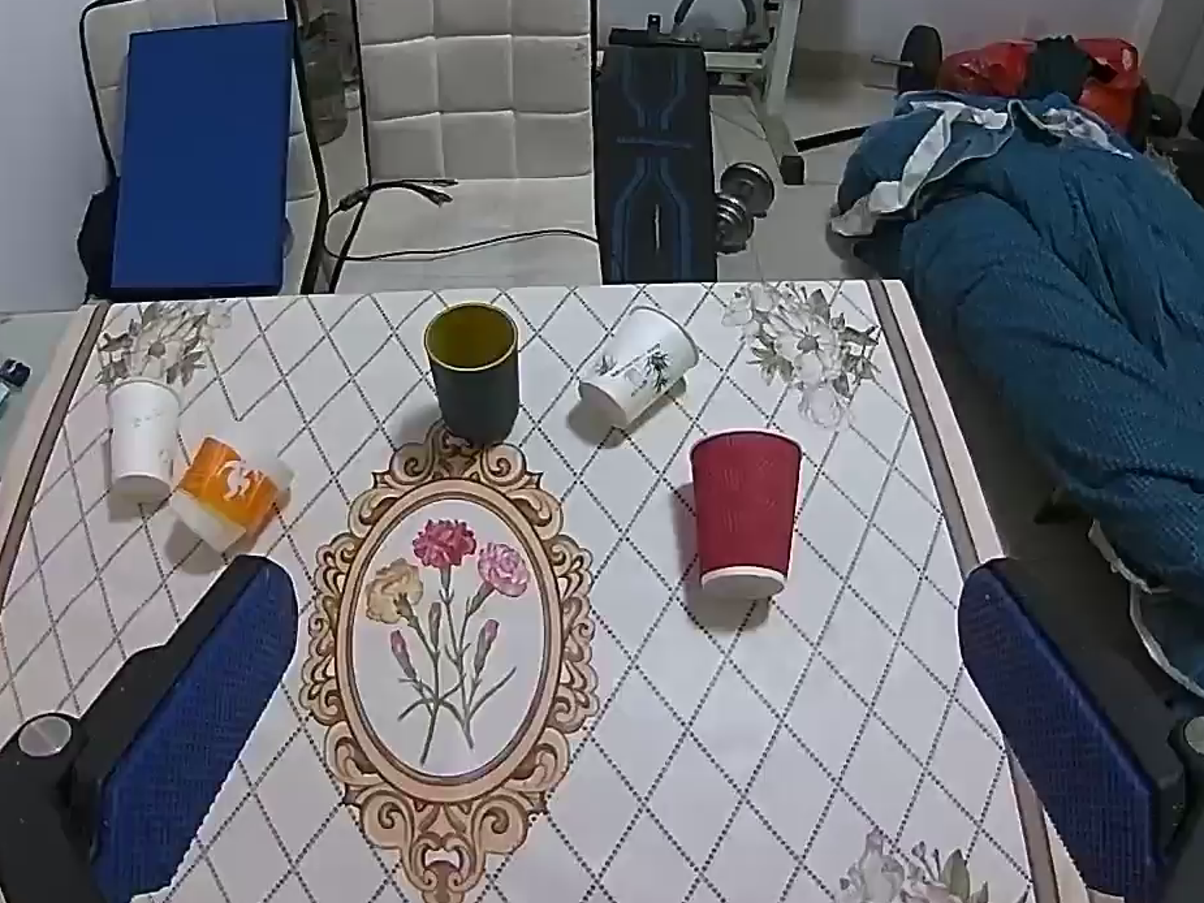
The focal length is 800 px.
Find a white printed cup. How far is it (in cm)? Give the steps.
Pixel: (648, 350)
Opposite edges: (598, 413), (676, 322)
Apparent size = sqrt((676 - 598)^2 + (413 - 322)^2) = 120 px
Actual size ≈ 9.8 cm
Distance from the camera = focal length * actual size / apparent size = 800 * 9.8 / 120 = 65.3 cm
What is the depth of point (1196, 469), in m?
0.996
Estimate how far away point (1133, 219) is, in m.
1.417
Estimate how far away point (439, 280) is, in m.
1.194
